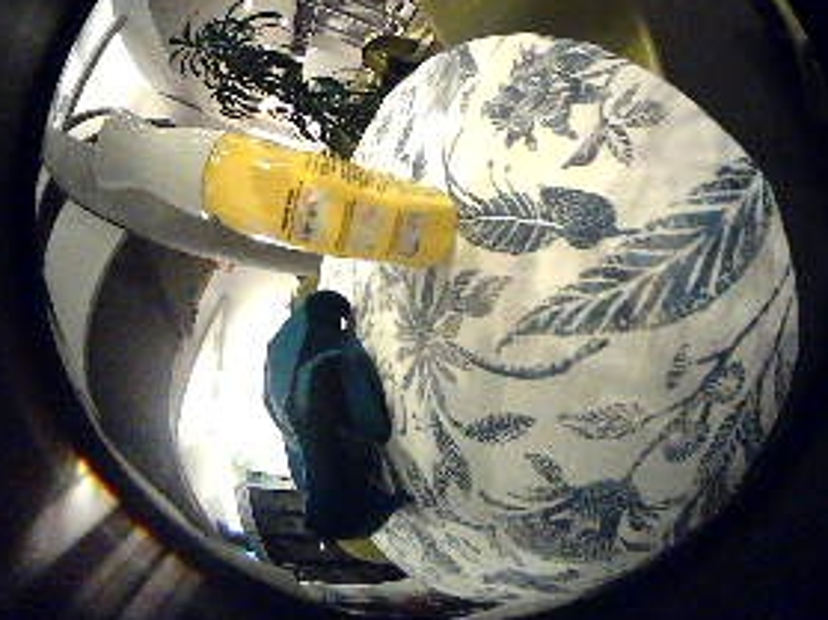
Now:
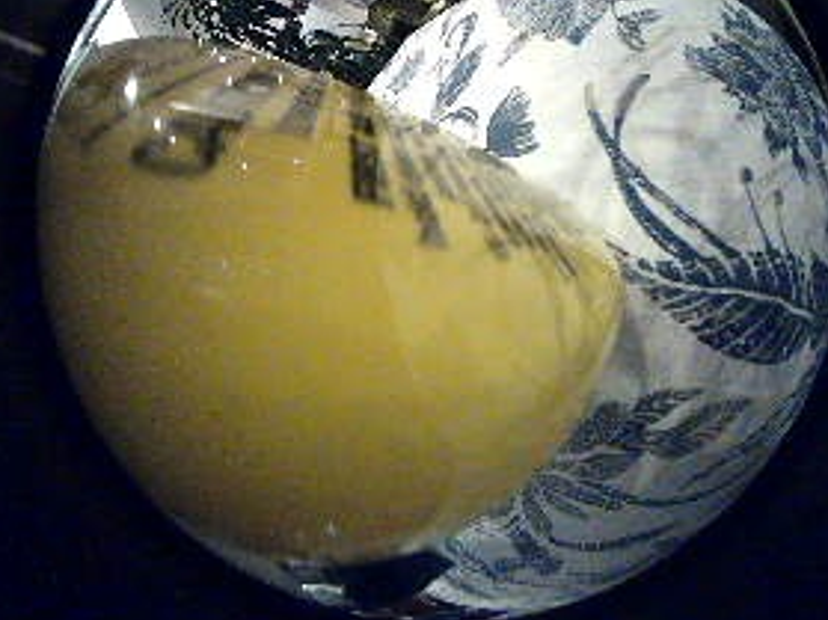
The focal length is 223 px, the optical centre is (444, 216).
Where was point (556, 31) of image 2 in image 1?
[441, 104]
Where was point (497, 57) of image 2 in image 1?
[419, 123]
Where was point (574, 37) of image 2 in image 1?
[446, 108]
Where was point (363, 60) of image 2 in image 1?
[363, 102]
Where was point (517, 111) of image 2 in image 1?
[422, 156]
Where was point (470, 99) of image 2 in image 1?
[408, 149]
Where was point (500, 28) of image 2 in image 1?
[423, 100]
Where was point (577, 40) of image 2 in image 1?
[446, 110]
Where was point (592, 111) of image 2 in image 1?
[443, 152]
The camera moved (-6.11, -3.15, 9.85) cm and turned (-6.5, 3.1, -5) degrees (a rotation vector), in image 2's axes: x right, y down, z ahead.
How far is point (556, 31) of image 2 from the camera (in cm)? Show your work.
Match in image 1: (441, 104)
Lens distortion: too large to triangulate
Depth by eye ≈ 8.6 cm
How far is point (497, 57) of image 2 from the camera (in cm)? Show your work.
Match in image 1: (419, 123)
Lens distortion: too large to triangulate
Depth by eye ≈ 11.8 cm
